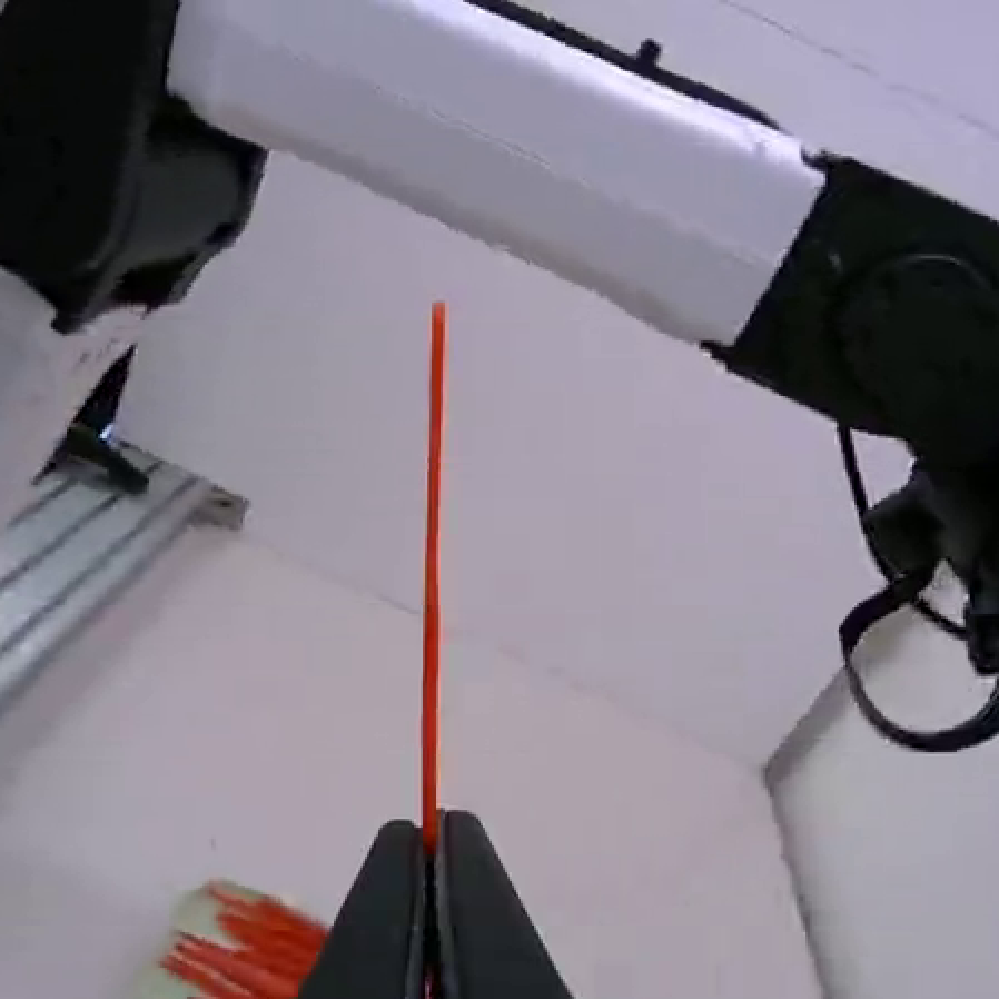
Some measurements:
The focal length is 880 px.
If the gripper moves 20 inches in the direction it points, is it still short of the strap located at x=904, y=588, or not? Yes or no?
no

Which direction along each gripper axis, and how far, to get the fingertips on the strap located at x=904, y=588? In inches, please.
5.7 inches right, 2.2 inches down, 6.5 inches forward

